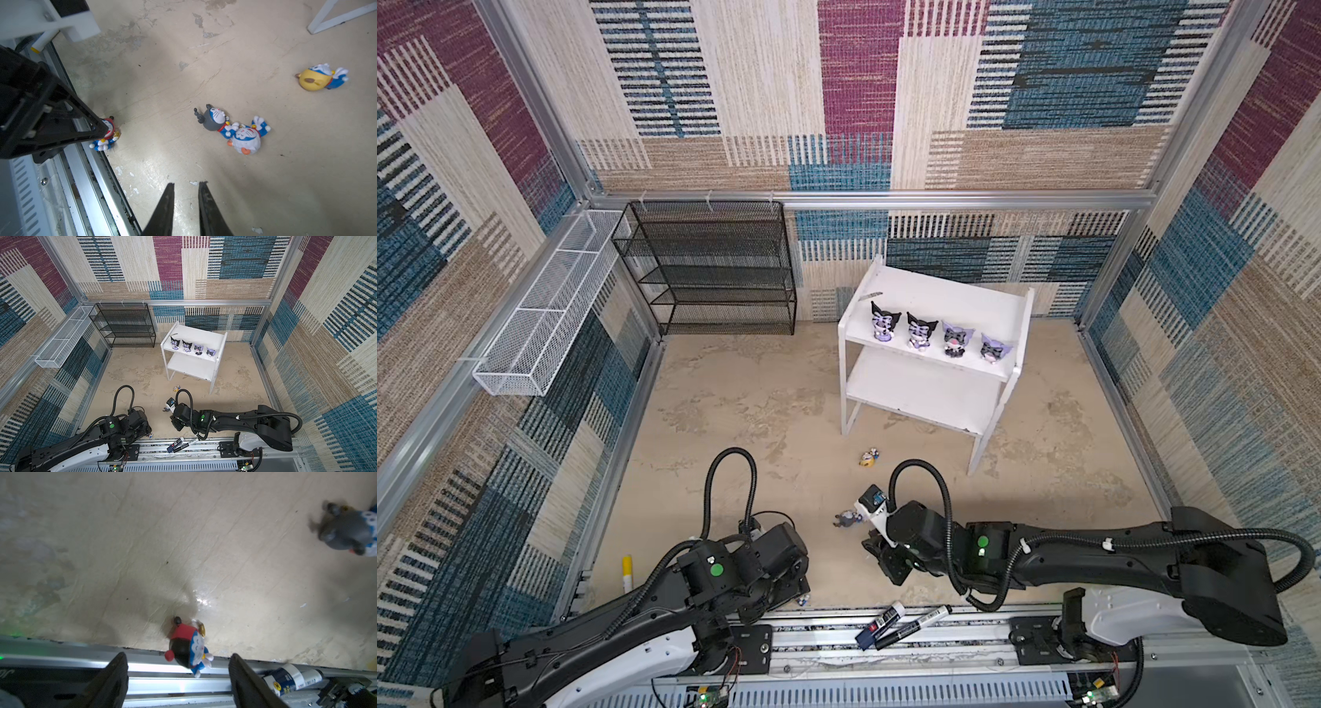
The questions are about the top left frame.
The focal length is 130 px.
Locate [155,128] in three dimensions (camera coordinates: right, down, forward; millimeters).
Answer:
(-47, 17, 198)

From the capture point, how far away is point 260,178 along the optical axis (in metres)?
0.157

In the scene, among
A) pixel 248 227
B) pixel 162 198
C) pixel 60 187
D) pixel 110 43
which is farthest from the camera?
pixel 110 43

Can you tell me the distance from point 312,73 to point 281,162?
10.6 cm

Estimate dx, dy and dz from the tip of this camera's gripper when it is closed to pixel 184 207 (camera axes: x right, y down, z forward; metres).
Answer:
(0.000, 0.053, 0.067)

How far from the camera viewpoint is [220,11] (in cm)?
24.5

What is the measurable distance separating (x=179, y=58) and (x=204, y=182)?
0.184 metres

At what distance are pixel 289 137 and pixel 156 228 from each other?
0.177m

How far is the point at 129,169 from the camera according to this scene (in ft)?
0.611

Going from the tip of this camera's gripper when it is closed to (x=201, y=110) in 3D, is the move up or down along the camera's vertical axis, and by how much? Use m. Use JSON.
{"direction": "up", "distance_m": 0.058}

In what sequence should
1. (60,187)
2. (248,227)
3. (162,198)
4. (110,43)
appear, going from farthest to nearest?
(110,43)
(60,187)
(248,227)
(162,198)

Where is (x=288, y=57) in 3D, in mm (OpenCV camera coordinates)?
(150, -80, 195)

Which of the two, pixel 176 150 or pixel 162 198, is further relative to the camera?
pixel 176 150

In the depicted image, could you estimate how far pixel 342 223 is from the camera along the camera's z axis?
133 mm

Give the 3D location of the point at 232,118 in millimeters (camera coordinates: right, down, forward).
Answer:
(64, 2, 183)

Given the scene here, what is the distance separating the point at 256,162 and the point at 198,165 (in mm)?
71

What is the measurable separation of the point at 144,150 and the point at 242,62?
191mm

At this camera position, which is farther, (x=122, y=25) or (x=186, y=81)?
(x=122, y=25)

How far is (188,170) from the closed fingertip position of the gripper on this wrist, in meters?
0.080

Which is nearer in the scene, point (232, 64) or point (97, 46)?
point (232, 64)

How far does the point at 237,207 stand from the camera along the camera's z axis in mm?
152

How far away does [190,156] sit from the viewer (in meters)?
0.178

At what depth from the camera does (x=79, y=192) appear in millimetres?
190

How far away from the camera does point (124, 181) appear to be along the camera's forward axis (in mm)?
183

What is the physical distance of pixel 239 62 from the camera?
0.206 meters

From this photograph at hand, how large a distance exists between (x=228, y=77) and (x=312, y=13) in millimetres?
167

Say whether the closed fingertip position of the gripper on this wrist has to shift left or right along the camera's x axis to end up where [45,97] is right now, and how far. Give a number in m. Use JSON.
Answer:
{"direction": "left", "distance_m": 0.111}
